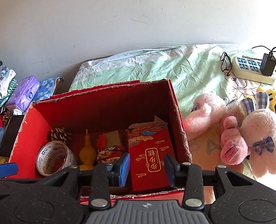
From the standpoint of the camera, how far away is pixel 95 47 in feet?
2.05

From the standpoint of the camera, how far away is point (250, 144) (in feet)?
0.74

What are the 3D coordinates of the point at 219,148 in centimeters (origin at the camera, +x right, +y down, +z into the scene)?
(17.5, 7.8, 30.9)

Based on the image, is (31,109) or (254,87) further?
(254,87)

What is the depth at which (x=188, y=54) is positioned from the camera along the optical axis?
55.0cm

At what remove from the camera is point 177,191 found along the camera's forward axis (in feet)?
0.51

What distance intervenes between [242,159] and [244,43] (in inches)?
25.15

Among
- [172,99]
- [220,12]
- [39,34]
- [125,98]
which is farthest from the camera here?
[39,34]

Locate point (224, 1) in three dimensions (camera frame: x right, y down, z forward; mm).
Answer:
(326, -437, 448)

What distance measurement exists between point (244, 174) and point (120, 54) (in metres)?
0.57

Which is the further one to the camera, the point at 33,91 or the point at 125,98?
the point at 33,91

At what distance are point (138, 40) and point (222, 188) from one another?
0.63m

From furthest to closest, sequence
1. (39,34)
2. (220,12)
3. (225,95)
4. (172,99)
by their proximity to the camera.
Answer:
(39,34) > (220,12) > (225,95) > (172,99)

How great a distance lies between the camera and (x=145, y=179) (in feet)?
0.81

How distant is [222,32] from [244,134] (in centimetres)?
52.8

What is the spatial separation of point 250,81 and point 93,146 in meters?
0.51

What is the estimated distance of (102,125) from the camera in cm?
36.2

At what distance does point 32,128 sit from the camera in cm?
28.7

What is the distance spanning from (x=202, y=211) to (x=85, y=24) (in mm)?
669

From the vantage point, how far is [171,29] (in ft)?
1.85

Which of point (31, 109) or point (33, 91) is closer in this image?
point (31, 109)

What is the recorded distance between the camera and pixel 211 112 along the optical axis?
29.9 centimetres

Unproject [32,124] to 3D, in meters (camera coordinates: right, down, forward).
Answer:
(-0.227, 0.025, 0.292)
